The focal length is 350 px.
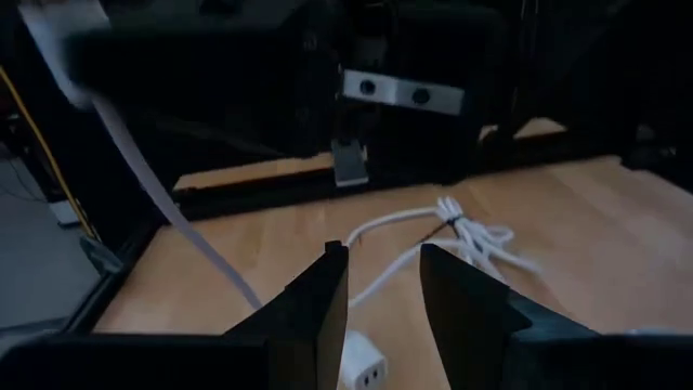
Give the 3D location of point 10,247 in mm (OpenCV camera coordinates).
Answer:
(-2241, 325, 2296)

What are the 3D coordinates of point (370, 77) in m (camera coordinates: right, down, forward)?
(0.009, -0.047, 0.137)

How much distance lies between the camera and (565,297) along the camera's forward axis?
332 mm

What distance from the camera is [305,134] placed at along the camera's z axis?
5.38 inches

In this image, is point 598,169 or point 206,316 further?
point 598,169

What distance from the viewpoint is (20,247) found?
2282 mm

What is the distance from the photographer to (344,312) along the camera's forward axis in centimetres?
9.2

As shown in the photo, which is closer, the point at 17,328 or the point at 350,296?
the point at 350,296

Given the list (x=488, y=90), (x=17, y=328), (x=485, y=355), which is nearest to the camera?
(x=485, y=355)

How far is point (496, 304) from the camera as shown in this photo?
0.066 metres

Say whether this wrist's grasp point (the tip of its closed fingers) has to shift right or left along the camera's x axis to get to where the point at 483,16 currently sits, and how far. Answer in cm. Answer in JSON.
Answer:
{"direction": "right", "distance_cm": 3.7}

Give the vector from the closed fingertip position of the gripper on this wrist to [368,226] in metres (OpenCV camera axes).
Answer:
(0.016, 0.019, 0.359)

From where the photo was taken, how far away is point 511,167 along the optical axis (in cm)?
55.3

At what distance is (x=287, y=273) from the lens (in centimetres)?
41.4

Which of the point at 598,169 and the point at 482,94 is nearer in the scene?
the point at 482,94

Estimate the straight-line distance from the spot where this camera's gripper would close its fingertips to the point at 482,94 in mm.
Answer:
75

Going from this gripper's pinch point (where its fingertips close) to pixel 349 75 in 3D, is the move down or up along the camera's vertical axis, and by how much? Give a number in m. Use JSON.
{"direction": "up", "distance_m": 0.067}

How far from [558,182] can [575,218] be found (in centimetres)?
9.1

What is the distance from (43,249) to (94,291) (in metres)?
2.477

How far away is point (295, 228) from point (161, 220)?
22.0cm

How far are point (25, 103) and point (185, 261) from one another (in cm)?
103.2

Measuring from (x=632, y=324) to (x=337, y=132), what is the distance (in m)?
0.324

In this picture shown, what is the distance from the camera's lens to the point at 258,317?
0.063 metres

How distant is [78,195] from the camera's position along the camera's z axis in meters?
1.199

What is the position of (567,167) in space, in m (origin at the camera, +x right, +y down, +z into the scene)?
(0.340, -0.048, 0.539)

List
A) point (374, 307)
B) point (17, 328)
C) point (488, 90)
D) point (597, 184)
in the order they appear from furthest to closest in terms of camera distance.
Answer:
point (17, 328) → point (597, 184) → point (374, 307) → point (488, 90)

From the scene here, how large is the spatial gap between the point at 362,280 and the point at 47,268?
2461 mm
